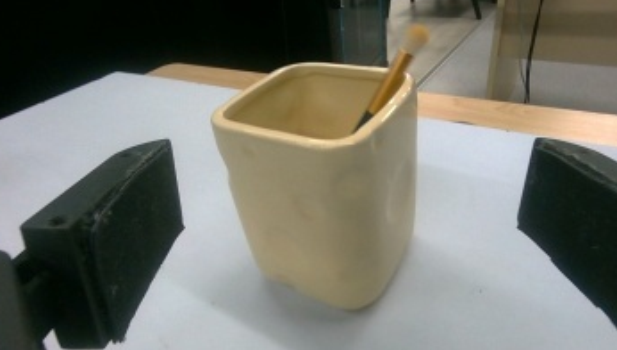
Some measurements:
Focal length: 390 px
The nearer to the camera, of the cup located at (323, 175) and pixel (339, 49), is the cup located at (323, 175).
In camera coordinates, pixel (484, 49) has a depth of 245 cm.
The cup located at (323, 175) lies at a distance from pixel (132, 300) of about 10 cm.
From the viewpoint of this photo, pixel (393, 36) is 292 cm away.
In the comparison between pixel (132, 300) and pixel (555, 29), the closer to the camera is pixel (132, 300).
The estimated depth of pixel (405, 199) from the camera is 21 cm.
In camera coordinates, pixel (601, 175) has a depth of 7 cm.
